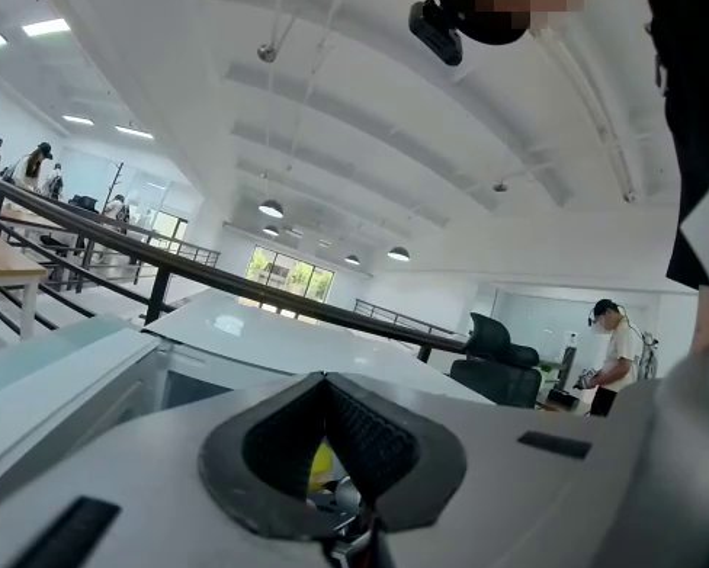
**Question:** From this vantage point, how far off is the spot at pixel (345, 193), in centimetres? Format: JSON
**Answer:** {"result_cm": 527.2}

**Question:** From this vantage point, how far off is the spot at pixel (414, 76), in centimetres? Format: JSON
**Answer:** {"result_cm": 202.6}

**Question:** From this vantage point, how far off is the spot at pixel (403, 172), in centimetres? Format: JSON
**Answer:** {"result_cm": 407.5}

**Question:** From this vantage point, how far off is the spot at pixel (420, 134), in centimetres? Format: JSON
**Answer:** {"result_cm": 304.8}

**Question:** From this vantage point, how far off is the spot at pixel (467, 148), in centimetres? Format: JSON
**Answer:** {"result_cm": 299.9}

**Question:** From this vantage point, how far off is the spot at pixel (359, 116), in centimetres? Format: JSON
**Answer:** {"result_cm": 296.8}

